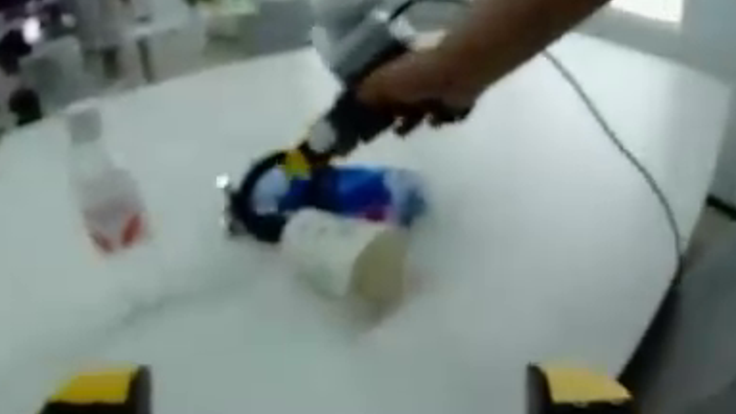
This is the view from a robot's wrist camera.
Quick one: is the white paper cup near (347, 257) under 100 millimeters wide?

Yes.

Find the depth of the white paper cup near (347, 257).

Somewhere near 28 centimeters.

